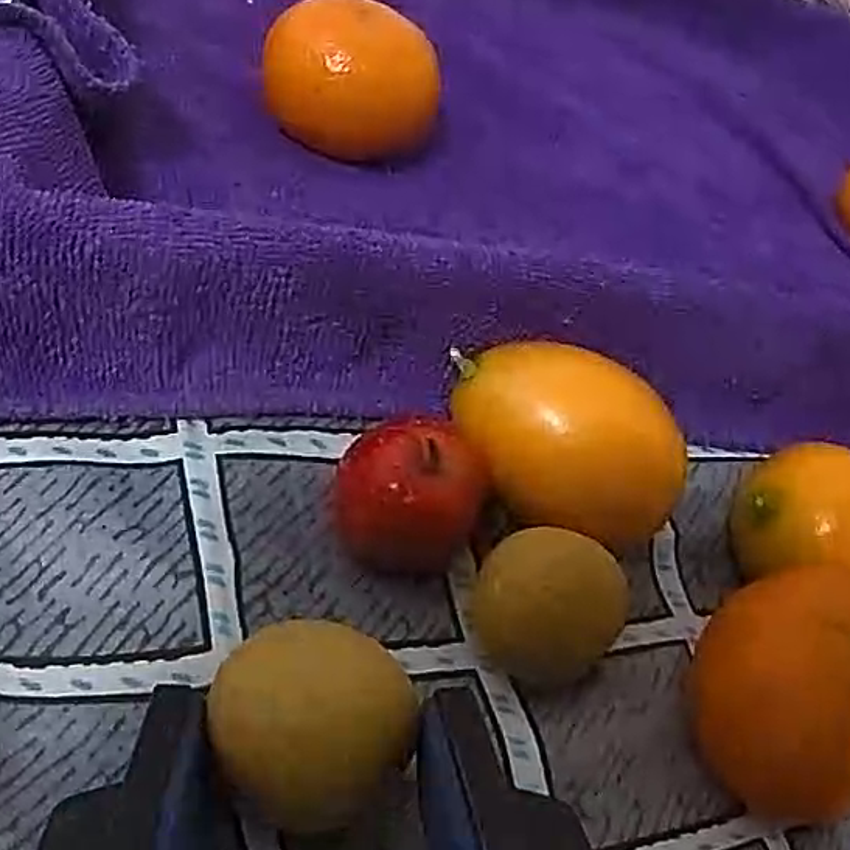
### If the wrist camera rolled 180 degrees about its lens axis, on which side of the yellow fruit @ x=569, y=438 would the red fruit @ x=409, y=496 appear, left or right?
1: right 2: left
1

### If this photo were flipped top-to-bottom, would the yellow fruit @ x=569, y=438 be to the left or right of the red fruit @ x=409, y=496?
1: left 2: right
2

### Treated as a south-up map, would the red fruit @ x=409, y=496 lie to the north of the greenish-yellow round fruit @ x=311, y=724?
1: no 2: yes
1

